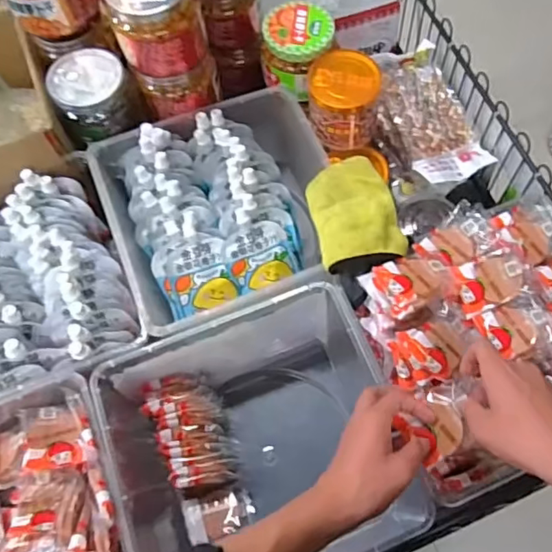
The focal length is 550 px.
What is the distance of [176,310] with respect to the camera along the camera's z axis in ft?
2.456

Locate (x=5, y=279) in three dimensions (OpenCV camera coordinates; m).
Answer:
(-0.345, 0.004, 0.746)

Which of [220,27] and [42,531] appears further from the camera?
[220,27]

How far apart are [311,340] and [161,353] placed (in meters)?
0.201

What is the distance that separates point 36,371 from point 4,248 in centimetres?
19.0

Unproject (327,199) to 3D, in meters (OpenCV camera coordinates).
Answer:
(0.066, -0.098, 0.694)

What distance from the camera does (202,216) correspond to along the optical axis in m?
0.771

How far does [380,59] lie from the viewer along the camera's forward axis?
822 millimetres

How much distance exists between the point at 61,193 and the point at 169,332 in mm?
266

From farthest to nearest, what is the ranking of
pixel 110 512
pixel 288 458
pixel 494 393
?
pixel 288 458 > pixel 110 512 > pixel 494 393

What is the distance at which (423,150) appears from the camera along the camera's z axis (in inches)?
30.61

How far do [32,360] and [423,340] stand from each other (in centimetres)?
46.2

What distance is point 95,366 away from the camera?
648mm

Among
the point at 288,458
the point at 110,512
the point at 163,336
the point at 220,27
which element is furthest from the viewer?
the point at 220,27

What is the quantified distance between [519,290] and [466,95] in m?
0.350

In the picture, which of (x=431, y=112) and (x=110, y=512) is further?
(x=431, y=112)

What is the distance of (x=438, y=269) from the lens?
0.600m

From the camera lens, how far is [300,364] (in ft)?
2.477

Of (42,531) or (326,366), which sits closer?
(42,531)

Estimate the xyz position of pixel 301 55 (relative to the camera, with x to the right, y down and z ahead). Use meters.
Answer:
(0.036, -0.297, 0.740)

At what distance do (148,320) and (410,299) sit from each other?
30.7 cm

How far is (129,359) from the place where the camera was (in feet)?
2.160

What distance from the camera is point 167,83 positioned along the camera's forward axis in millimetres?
767
